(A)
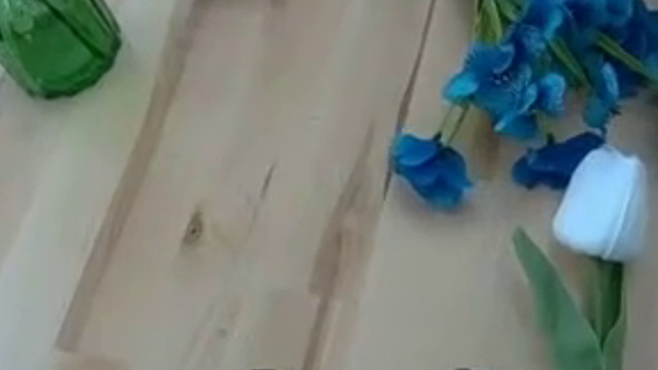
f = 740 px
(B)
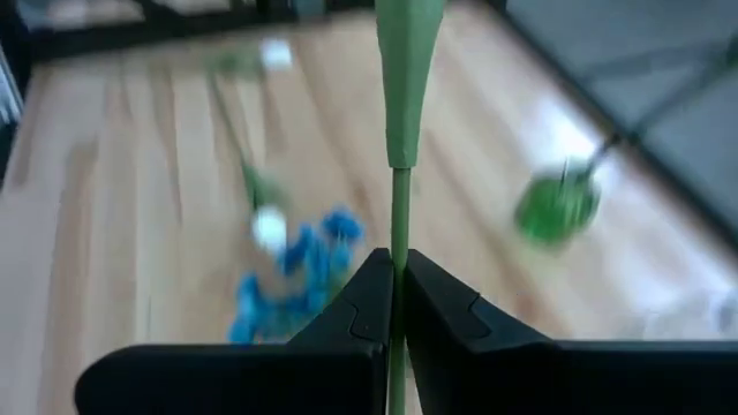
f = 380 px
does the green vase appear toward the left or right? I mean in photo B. Right
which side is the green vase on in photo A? Left
